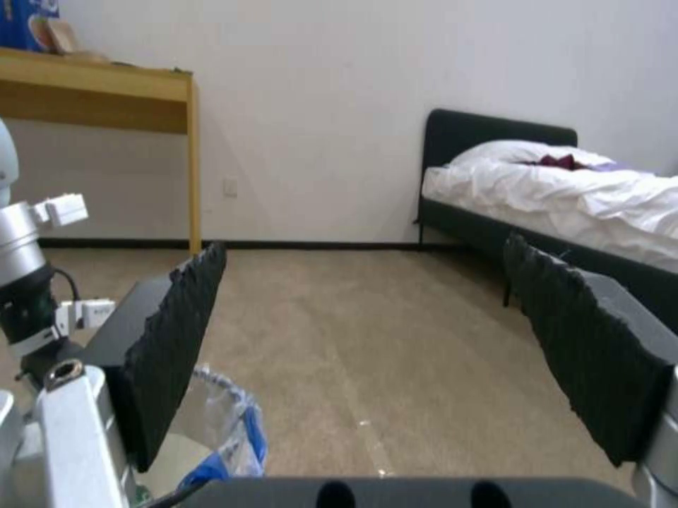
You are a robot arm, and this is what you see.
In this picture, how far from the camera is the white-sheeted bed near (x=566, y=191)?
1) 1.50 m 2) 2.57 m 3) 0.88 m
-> 1) 1.50 m
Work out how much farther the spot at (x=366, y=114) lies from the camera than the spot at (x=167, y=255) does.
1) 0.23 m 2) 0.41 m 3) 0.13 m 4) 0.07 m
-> 2) 0.41 m
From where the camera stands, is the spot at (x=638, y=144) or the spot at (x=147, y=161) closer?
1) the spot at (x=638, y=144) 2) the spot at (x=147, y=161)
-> 2) the spot at (x=147, y=161)
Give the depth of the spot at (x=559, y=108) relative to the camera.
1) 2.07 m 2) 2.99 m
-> 2) 2.99 m
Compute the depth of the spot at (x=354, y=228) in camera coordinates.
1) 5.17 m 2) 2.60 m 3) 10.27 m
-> 2) 2.60 m
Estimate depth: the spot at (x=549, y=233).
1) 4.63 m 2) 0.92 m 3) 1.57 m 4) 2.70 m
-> 3) 1.57 m
